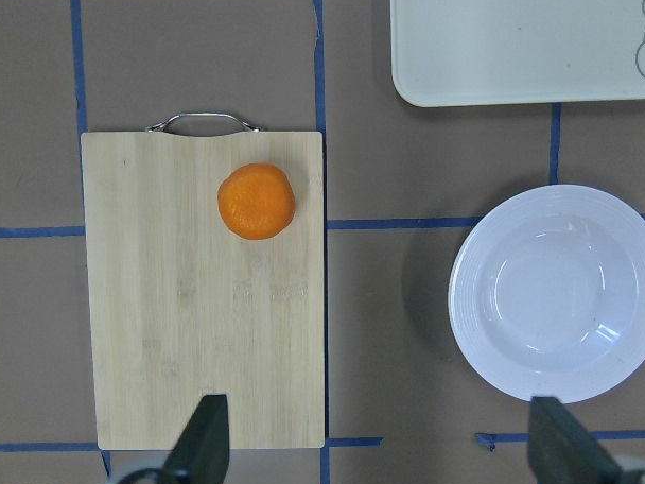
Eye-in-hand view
the depth at the surface at [388, 44] (cm)? Round it. Write numbers in words.
Answer: forty-nine centimetres
How far is the surface at [208, 474] located from the surface at [454, 399] (cm)? Round it. Write numbers in words.
Answer: forty-five centimetres
In this picture, how far from the camera is the surface at [408, 180] (cm)? Round it. Write numbers in words.
Answer: fifty-one centimetres
From where the camera sits, does the surface at [454, 399] lie nearer than the surface at [208, 474]? Reply YES or NO.
Answer: NO
